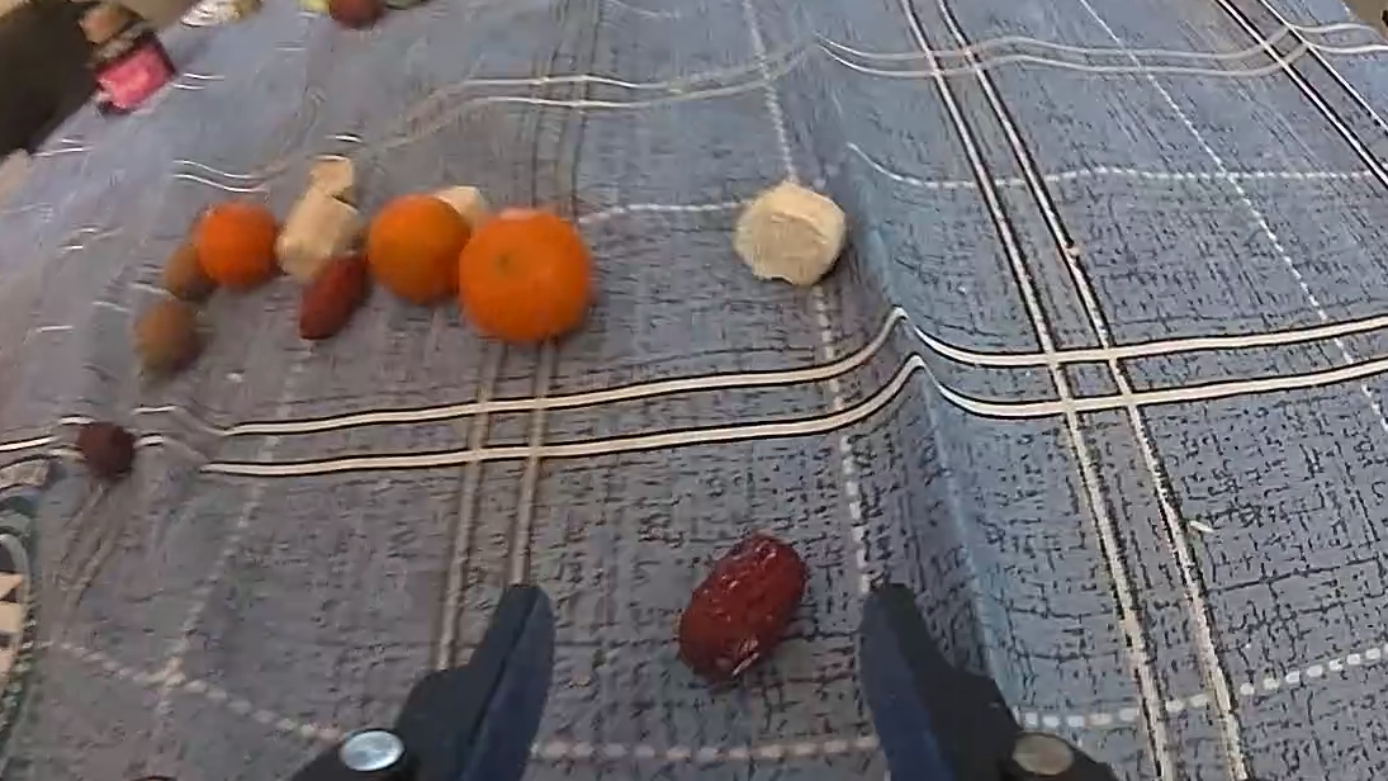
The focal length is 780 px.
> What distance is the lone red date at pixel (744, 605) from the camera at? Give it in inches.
Estimated at 5.3 inches.
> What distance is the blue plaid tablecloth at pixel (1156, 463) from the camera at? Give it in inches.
Estimated at 5.9 inches.
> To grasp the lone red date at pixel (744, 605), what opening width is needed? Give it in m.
Something like 0.018 metres.
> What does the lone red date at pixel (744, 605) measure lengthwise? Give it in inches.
1.1 inches.
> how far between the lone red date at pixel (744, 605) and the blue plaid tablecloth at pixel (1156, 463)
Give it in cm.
~9.7 centimetres
